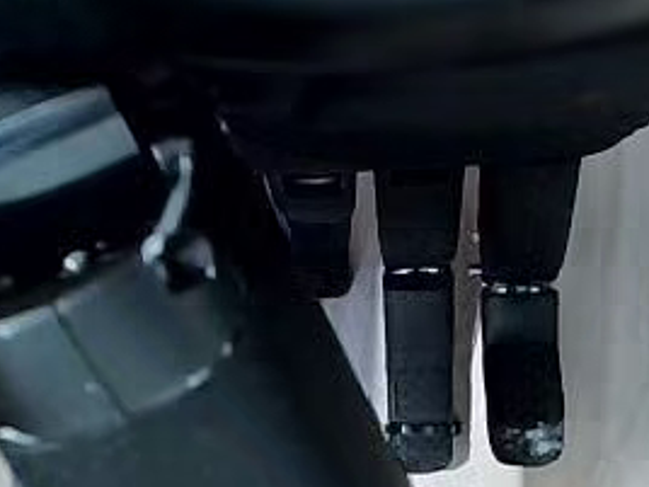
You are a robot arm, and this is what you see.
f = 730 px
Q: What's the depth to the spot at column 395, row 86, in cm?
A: 6.6
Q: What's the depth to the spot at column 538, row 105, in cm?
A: 7.2
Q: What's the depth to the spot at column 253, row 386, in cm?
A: 6.0
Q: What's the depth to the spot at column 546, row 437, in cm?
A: 12.6
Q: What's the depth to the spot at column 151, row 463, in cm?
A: 5.9
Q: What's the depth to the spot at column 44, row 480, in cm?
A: 6.0
